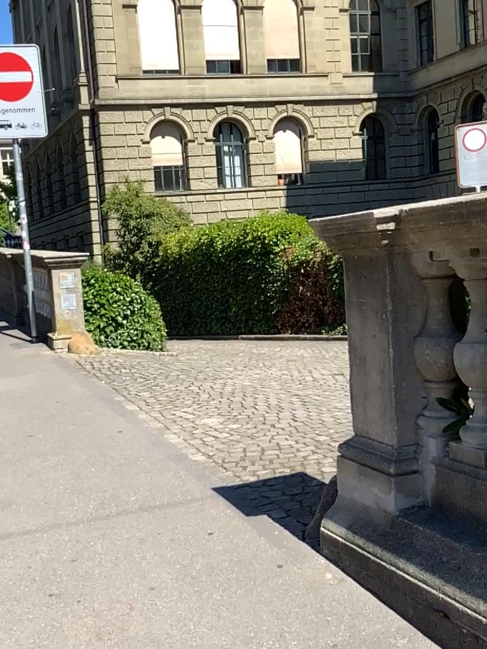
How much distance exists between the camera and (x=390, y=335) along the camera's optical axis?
10.7ft

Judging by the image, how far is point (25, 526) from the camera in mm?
4095

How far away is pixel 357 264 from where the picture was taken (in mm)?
3398

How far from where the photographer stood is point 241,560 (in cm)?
353

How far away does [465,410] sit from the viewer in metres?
3.14

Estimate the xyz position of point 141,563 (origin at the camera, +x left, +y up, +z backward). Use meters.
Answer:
(0.42, -0.98, -3.57)

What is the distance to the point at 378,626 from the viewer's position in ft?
9.69

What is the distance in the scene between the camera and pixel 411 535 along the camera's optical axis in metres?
3.07

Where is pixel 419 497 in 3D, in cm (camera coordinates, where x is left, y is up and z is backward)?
(-63, -62, -319)

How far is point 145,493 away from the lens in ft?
14.3

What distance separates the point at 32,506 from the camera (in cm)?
435
